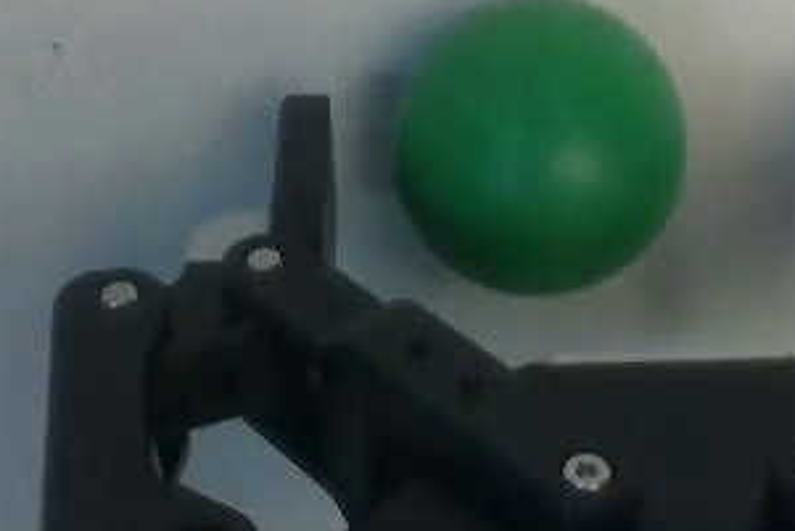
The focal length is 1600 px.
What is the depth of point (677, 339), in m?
0.292
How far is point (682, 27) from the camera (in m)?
0.252
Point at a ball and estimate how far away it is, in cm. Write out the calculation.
Location: (542, 143)
Endpoints: (394, 143), (685, 143)
Apparent size = 685 - 394 = 291 px
Physical size: about 4.1 cm
Distance from the camera = focal length * physical size / apparent size = 1600 * 4.1 / 291 = 22.5 cm
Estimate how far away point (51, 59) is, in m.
0.249
